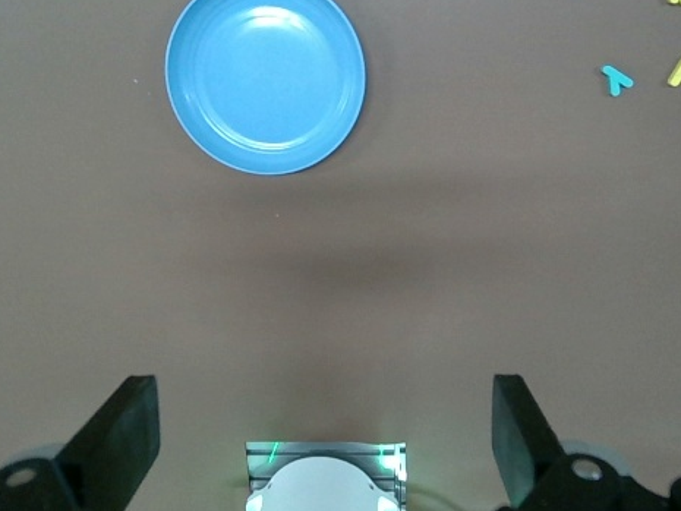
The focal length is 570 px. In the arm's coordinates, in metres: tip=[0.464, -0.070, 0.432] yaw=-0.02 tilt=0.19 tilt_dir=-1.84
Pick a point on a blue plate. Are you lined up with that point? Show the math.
Blue plate: at (267, 75)
Where the gripper would land: (372, 118)
Error right in the picture ≈ -0.105 m
Error up in the picture ≈ 0.046 m
Picture right, in the arm's axes = (cos(yaw), sin(yaw)) = (cos(-0.02), sin(-0.02)) = (1.000, -0.020)
Picture up, in the arm's axes = (-sin(yaw), cos(yaw)) = (0.020, 1.000)
Move = error right · picture right + error up · picture up = -0.105 · (1.000, -0.020) + 0.046 · (0.020, 1.000) = (-0.104, 0.048) m
New position = tip + move = (0.464, -0.070) + (-0.104, 0.048) = (0.360, -0.022) m
Distance to move = √((-0.104)² + 0.048²) = 0.115 m
Lined up (within 0.02 m)? 0.115 ≥ 0.02, so no
